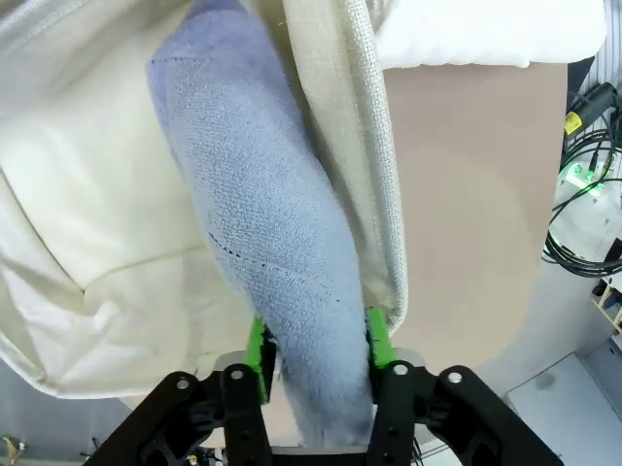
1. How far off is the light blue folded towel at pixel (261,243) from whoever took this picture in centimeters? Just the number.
12.5
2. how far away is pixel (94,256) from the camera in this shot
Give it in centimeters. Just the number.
26.7
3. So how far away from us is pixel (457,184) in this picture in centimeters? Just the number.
31.9
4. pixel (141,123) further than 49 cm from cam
No.
